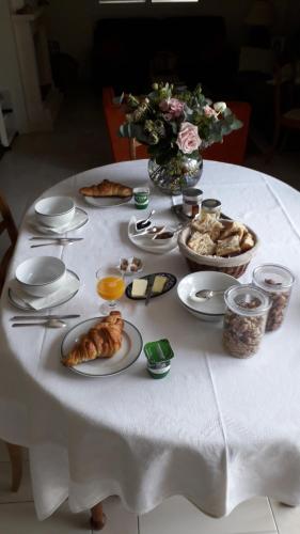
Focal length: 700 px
Report the point-to-point distance between the folded napkin located at x=50, y=298 and the flower bouquet located at x=176, y=131. [meters] Leave out the unit. 0.7
What's the depth to the spot at x=59, y=428 in meters? Leave out the unit. 1.7
What distance is the white saucer located at x=30, y=309 from the camera at in meters? Leave out the unit. 1.9
